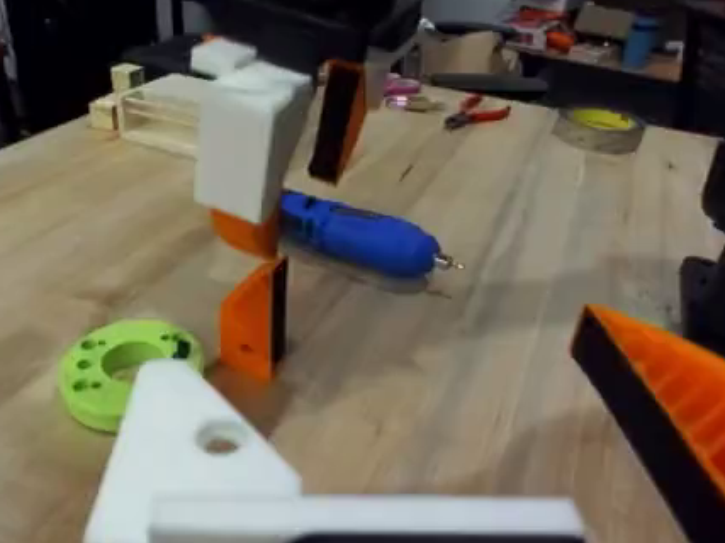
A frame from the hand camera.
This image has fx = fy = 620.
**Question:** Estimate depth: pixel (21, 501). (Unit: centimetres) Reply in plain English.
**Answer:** The z-distance from the camera to pixel (21, 501) is 30.5 centimetres.

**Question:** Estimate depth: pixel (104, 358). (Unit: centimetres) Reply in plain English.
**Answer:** The z-distance from the camera to pixel (104, 358) is 37.5 centimetres.

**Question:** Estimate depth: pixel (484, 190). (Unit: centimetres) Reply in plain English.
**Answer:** The z-distance from the camera to pixel (484, 190) is 67.9 centimetres.

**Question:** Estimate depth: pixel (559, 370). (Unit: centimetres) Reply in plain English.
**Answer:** The z-distance from the camera to pixel (559, 370) is 44.3 centimetres.

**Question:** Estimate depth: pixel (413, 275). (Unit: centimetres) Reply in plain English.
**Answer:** The z-distance from the camera to pixel (413, 275) is 50.4 centimetres.

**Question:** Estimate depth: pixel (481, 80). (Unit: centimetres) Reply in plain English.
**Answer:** The z-distance from the camera to pixel (481, 80) is 125.3 centimetres.

